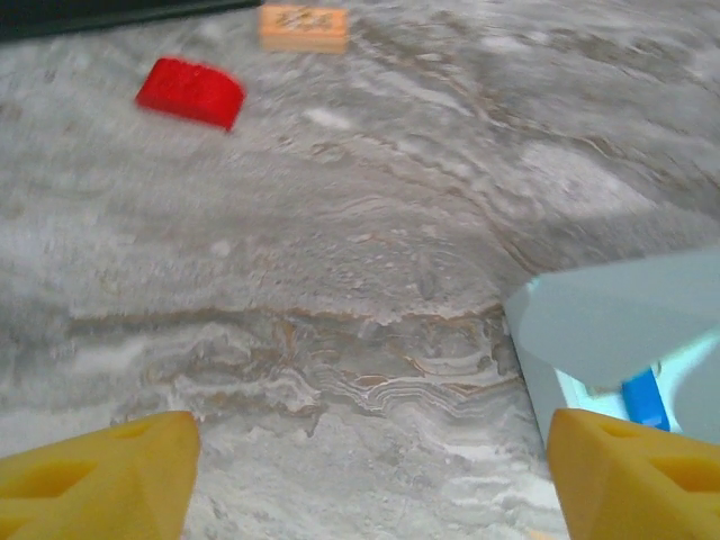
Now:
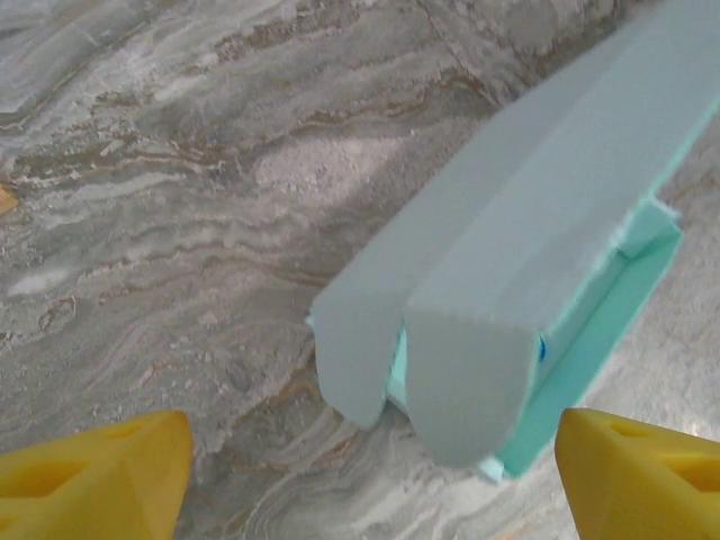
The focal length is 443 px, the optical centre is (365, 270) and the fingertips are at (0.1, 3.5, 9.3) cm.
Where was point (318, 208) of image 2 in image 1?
[557, 211]
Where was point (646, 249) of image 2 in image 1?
out of view
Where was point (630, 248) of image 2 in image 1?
out of view
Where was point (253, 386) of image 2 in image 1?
[434, 300]
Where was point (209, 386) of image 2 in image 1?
[403, 277]
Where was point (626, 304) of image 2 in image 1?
out of view
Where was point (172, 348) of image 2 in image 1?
[392, 232]
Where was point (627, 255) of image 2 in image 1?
out of view
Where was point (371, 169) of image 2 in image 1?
[616, 211]
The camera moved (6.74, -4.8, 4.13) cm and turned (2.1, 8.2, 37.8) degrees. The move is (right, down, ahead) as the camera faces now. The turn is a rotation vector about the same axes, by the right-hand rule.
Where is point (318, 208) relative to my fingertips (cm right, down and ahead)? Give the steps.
In image 1: (557, 211)
Lens distortion: small
Without the rotation = (557, 211) rotated by (-2.1, -8.2, -37.8) degrees = (422, 148)
Disparity in x = 422 − 318 = 104 px
Pixels from centre = 422 − 365 = 57 px
Depth = (focal length × move right − pixels from centre × move ahead) ÷ disparity = (443 × 6.74 − 57 × 4.13) ÷ 104 = (2985.82 − 235.41) ÷ 104 = 2750.41 ÷ 104 = 26.4 cm
Right of the camera = (x − centre x) × depth ÷ focal length = (318 − 365) × 26.4 ÷ 443 = -2.8 cm
Down from the camera = (y − centre y) × depth ÷ focal length = (208 − 270) × 26.4 ÷ 443 = -3.7 cm
From the fingertips = (right, down, depth) − fingertips = (-2.8, -3.7, 26.4) − (0.1, 3.5, 9.3) = (-2.9, -7.2, 17.1) cm
Between the fingers? no
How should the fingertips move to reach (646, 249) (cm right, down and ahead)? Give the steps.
In image 1: out of view, so can't triangulate
Depth by eye ≈ 22.6 cm
Right of the camera ≈ 14.5 cm
Down from the camera ≈ -1.1 cm
From the fingertips = (right, down, depth) − fingertips = (14.5, -1.1, 22.6) − (0.1, 3.5, 9.3) = (14.4, -4.6, 13.3) cm
Between the fingers? no
